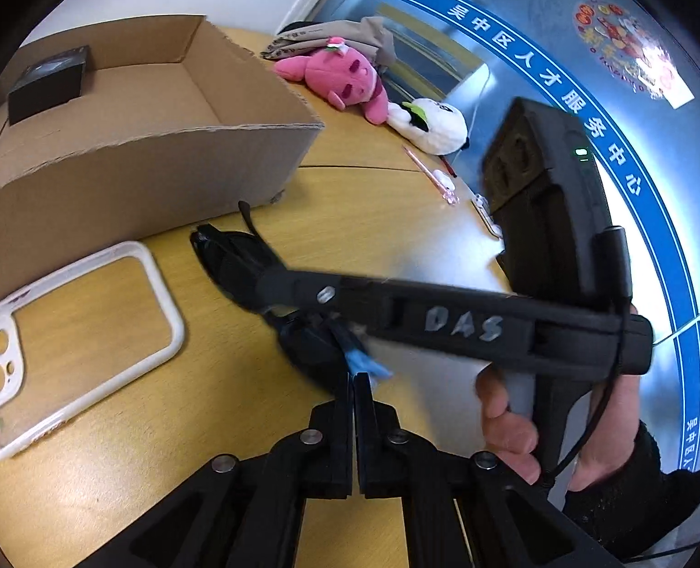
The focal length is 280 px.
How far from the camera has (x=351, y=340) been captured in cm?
14.3

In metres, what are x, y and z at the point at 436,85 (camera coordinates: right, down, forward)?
(0.238, -0.556, 0.606)

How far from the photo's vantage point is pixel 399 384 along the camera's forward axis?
19.6cm

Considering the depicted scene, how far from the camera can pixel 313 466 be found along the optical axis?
6.4 centimetres

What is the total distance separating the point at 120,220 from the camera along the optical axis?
4.21 inches

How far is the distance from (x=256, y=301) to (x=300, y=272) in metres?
0.036

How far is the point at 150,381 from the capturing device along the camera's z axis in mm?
106

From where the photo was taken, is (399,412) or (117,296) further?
(399,412)

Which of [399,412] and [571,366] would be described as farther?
[399,412]

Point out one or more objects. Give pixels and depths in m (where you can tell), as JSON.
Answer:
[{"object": "yellow table", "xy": [362, 219], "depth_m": 0.277}, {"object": "cardboard box", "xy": [178, 143], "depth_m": 0.095}, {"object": "beige cloth", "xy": [373, 43]}, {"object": "white plush", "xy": [435, 126], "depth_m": 0.492}, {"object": "white phone case", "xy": [78, 339]}, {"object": "pink pen", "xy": [429, 174], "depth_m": 0.479}]

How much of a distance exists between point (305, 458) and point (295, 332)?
81mm

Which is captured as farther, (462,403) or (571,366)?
(462,403)

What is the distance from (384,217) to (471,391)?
0.674ft

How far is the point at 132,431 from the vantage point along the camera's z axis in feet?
0.288

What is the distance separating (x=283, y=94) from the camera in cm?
17.4

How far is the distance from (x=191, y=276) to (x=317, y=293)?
0.089 meters

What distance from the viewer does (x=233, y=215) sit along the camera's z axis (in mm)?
189

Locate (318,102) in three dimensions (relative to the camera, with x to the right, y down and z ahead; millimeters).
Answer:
(-53, -314, 407)
